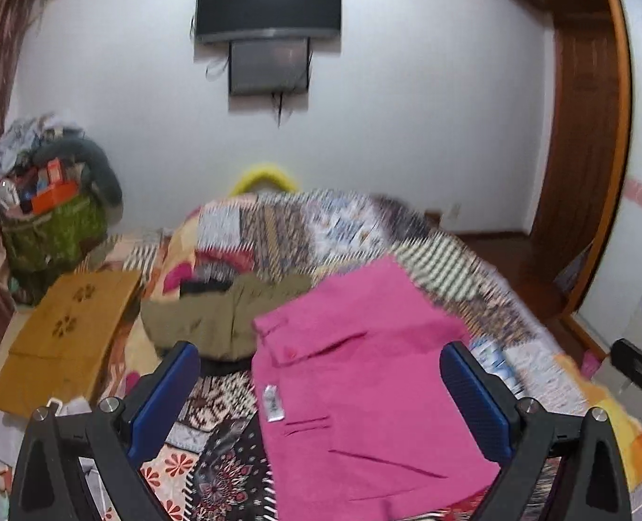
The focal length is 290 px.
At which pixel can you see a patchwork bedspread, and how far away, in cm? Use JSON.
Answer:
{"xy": [281, 227], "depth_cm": 78.8}

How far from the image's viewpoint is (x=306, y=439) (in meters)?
0.248

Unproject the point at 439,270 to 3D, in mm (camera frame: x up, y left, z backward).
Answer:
(-23, -274, -632)

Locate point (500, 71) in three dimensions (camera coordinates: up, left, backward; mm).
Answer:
(1295, -1224, -1369)

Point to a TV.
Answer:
(268, 4)

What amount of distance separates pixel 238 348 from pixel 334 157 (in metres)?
1.301

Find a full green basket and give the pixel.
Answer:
[54, 231]

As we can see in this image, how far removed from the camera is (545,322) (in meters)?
1.172

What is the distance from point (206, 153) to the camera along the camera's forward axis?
53.81 inches

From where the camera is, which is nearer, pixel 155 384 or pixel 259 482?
pixel 155 384

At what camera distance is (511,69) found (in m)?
1.366

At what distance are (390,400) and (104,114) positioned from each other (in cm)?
177.9

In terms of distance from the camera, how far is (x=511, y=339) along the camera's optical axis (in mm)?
453

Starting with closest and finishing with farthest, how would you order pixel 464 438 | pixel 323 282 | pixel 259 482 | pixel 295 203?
pixel 259 482, pixel 464 438, pixel 323 282, pixel 295 203

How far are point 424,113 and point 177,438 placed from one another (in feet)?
5.912

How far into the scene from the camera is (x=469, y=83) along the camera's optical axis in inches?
55.18

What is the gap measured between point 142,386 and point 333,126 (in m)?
1.563

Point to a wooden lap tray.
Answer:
[68, 335]

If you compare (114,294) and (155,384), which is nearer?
(155,384)

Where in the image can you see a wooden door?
[587, 146]

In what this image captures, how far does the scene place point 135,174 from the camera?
1.313 m

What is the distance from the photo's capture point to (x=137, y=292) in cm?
65.2
